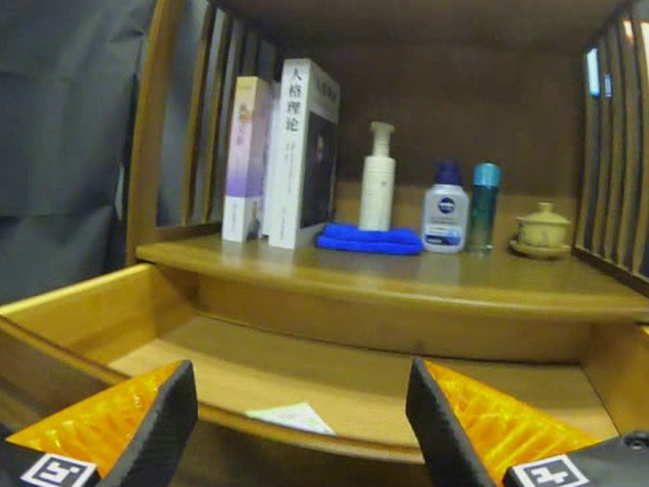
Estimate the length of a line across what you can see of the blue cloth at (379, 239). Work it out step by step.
Actual size ≈ 12.9 cm
Endpoints: (319, 235), (421, 243)
Size in the image = sqrt((421 - 319)^2 + (243 - 235)^2) = 102 px
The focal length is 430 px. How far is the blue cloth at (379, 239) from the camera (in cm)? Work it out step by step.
Distance from the camera = focal length * actual size / size in the image = 430 * 12.9 / 102 = 54.4 cm
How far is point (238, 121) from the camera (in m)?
0.542
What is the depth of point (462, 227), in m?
0.559
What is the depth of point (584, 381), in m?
0.352
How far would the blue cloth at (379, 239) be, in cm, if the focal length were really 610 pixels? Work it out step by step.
Distance from the camera = focal length * actual size / size in the image = 610 * 12.9 / 102 = 77.1 cm
